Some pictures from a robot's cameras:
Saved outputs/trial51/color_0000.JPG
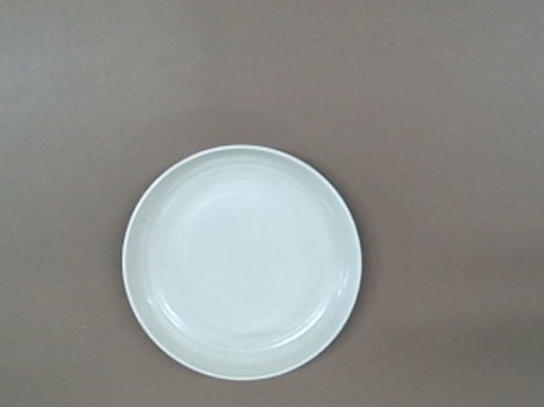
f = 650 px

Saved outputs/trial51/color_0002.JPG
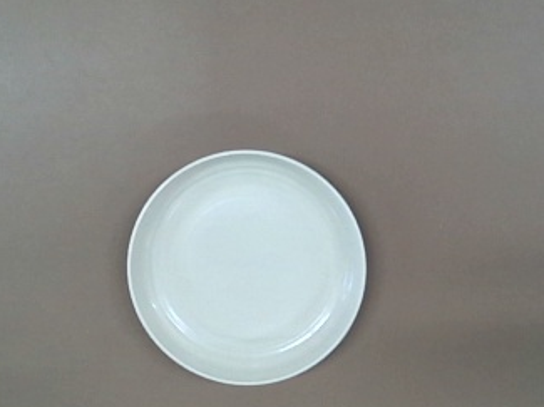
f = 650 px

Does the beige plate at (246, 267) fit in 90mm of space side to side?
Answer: No.
